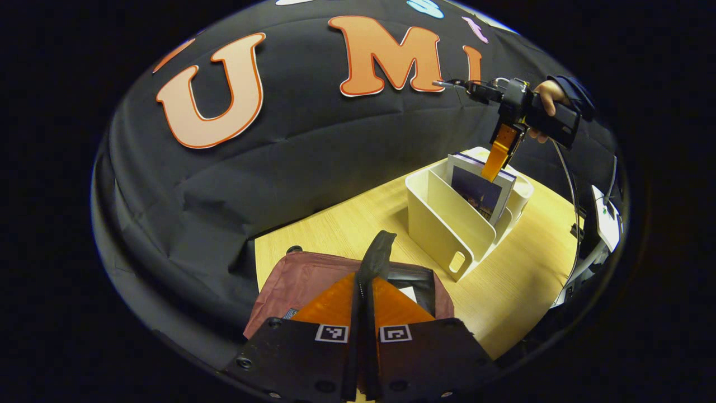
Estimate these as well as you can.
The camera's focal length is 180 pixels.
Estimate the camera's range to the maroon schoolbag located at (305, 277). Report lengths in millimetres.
roughly 332 mm
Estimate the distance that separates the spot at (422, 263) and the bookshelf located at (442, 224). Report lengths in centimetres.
roughly 16.7 cm
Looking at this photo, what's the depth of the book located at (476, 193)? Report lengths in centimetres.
roughly 34.1 cm
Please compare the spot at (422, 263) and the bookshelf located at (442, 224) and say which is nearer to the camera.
the bookshelf located at (442, 224)
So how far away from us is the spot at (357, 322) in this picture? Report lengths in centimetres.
roughly 7.4 cm
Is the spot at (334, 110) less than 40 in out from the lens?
yes
